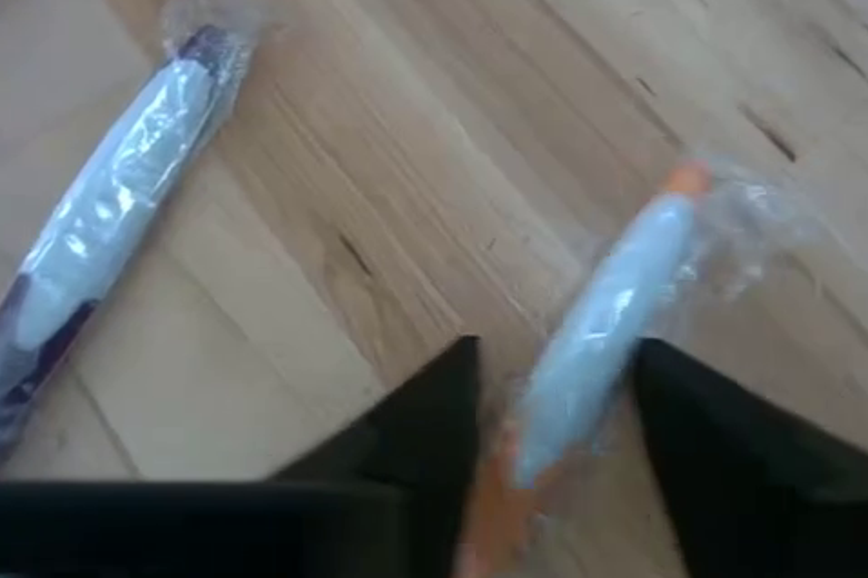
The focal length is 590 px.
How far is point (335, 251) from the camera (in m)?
0.088
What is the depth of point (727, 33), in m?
0.103
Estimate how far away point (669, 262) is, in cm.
9.0
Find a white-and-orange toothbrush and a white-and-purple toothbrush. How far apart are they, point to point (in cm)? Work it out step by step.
White-and-orange toothbrush: at (605, 342), depth ≈ 8.7 cm
White-and-purple toothbrush: at (88, 251), depth ≈ 8.5 cm
Difference across the image ≈ 7.6 cm
Depth difference = 8.7 − 8.5 = 0.2 cm
Straight-line distance = √(difference across the image² + depth difference²) = √(7.6² + 0.2²) = 7.6 cm
